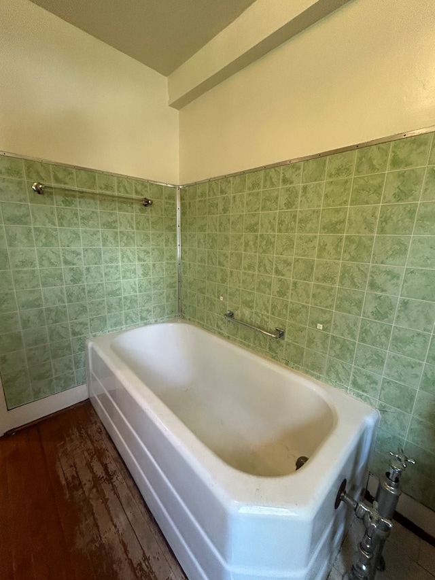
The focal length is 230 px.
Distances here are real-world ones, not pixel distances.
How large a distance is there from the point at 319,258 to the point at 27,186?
5.53 ft

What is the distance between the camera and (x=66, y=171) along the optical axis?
1.47 m

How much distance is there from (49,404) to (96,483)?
0.73 m

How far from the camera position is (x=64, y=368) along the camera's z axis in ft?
5.45

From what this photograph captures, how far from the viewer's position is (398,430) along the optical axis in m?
1.05

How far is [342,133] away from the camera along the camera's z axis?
1053 mm

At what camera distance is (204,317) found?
1.97 meters

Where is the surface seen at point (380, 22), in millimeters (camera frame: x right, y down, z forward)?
(630, -1029, 899)

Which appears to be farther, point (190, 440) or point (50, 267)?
point (50, 267)

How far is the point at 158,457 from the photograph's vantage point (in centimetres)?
97

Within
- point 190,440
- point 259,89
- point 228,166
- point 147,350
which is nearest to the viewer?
point 190,440

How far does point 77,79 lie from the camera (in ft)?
4.67

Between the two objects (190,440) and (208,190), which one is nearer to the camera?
(190,440)

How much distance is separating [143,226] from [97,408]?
1382 mm

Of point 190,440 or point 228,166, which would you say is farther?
point 228,166

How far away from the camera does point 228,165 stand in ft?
5.18

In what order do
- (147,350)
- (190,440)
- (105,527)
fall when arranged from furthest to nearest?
(147,350)
(105,527)
(190,440)

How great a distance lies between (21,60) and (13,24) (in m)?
0.14

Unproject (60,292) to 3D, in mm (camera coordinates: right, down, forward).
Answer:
(-1052, 14, 1560)

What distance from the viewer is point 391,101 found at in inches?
36.0

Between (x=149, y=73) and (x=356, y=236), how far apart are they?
6.06ft

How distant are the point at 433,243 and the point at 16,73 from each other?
2.15 meters

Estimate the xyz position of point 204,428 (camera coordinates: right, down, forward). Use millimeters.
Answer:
(-83, 869, 1462)
